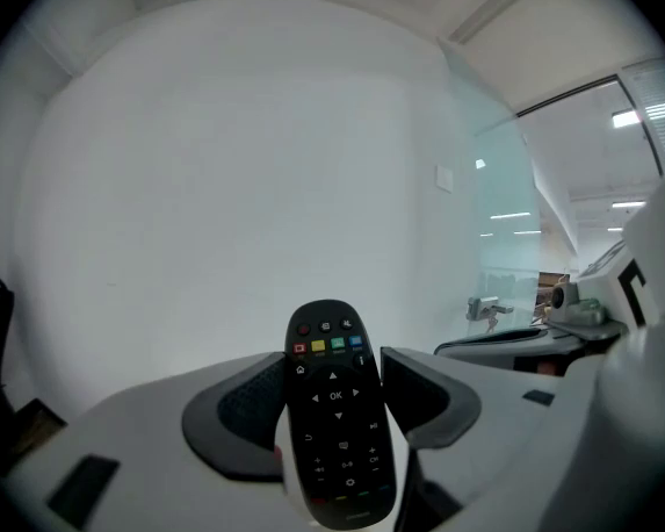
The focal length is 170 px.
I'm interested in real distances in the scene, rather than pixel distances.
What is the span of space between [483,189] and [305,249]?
0.790 m

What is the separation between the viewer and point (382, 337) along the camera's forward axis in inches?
19.86

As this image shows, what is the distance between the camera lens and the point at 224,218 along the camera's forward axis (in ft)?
1.223

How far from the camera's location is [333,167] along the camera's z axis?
17.06 inches

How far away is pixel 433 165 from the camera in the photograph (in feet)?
1.698

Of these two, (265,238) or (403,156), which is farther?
(403,156)

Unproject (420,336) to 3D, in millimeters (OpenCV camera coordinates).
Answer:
(306, 243, 547)

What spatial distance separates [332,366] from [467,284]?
2.388 ft

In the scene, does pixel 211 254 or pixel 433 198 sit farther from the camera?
pixel 433 198

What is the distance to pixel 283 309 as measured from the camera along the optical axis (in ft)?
1.387

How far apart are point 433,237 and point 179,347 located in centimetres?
82.5

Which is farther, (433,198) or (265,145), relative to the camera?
(433,198)

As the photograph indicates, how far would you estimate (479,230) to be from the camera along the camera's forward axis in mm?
593

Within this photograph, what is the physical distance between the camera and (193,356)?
36.2 cm

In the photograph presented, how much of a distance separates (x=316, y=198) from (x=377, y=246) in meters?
0.212

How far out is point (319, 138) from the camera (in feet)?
1.368

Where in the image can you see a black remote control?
[335,430]

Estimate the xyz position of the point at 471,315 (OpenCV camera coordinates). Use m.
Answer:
(0.447, 0.157, 0.465)
